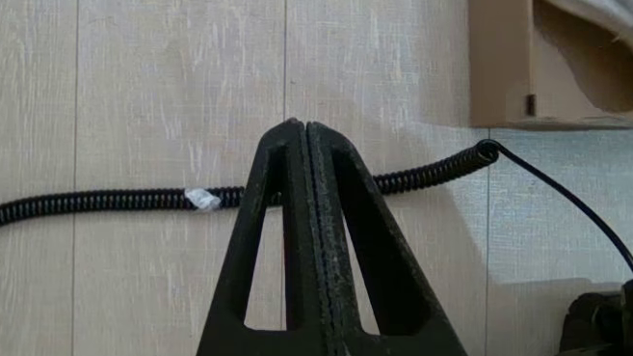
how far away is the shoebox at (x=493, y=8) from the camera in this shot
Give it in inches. Approximately 23.5 inches.
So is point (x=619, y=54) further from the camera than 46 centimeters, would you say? Yes.
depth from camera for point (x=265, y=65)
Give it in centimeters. Approximately 62.7 centimeters.
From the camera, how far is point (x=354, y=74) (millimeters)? Approximately 640 millimeters.
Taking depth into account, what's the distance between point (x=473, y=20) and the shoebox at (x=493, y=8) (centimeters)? Approximately 4.4 centimeters.
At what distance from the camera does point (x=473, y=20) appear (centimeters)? Approximately 64.1 centimeters.
